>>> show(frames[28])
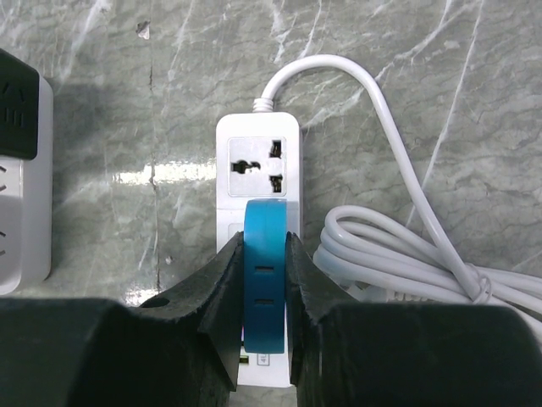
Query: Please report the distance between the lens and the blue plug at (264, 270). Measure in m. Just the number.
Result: 0.10
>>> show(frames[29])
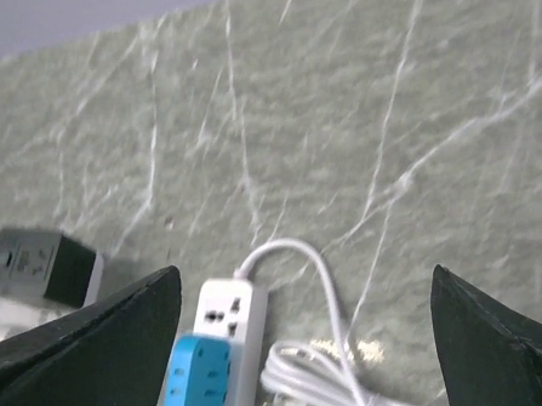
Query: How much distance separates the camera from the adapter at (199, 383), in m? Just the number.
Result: 0.33
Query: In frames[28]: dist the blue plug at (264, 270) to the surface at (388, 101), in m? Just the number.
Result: 0.16
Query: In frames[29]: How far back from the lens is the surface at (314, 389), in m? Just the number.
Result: 0.33
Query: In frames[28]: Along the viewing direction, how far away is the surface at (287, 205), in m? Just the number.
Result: 0.19
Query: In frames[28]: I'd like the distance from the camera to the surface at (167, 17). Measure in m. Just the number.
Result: 0.23
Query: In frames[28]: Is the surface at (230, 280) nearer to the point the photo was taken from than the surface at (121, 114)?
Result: yep
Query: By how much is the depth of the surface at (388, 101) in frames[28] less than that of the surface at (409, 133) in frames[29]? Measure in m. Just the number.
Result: 0.21
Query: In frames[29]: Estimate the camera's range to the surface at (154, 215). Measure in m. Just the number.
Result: 0.50
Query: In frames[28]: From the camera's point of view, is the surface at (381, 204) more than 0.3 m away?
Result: nope
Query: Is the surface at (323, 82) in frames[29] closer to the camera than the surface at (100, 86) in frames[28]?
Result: nope
